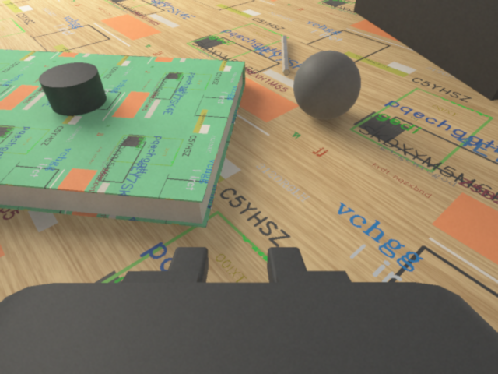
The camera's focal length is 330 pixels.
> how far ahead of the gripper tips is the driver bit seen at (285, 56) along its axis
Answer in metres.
0.191 m.
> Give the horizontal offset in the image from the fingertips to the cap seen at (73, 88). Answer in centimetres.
9.2 cm left.
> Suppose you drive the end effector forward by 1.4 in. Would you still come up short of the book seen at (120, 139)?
Yes.
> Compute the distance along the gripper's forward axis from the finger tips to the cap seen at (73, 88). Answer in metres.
0.080 m.
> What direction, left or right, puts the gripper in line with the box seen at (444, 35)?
Right.
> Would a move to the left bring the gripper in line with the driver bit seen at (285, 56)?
No.
